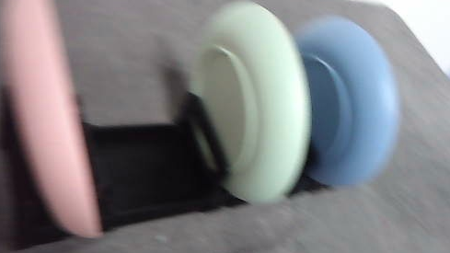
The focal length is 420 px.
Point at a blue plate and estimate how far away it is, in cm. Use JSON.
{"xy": [354, 93], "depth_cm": 40.2}
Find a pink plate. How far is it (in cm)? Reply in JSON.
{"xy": [45, 109], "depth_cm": 23.9}
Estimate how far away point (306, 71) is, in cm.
46.8
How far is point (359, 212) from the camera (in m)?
0.580
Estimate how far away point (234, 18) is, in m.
0.371
